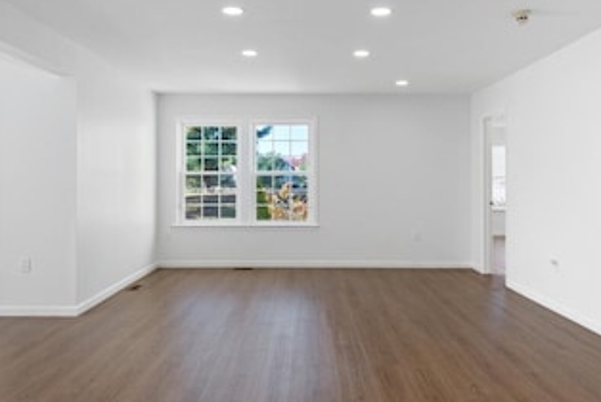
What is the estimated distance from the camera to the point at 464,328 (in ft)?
15.5

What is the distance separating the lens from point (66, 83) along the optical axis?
16.6 ft

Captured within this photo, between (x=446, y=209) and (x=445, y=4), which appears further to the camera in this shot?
(x=446, y=209)

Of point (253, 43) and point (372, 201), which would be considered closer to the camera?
point (253, 43)

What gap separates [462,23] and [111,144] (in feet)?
12.7

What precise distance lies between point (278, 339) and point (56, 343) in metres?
1.73

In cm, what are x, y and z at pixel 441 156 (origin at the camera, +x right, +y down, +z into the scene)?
(203, -66, 780)

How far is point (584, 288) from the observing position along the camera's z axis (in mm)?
4677

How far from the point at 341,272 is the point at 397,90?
2.64 m

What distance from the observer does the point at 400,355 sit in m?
3.99

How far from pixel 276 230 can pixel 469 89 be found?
11.0 ft

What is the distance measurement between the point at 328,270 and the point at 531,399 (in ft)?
15.0

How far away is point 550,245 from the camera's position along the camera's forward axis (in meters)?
5.36

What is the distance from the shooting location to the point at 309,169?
7.89 metres

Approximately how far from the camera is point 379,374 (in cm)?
359

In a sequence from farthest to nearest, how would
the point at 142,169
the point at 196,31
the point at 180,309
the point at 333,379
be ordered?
1. the point at 142,169
2. the point at 180,309
3. the point at 196,31
4. the point at 333,379

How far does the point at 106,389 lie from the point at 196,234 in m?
4.64

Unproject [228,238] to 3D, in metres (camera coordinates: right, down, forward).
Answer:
(-1.05, 0.53, 7.94)

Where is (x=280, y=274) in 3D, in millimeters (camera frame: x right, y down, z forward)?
(-269, 983, 7331)

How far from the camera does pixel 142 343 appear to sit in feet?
14.0

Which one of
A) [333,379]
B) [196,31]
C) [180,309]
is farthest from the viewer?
[180,309]

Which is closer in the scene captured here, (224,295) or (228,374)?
(228,374)

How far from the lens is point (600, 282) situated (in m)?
4.42
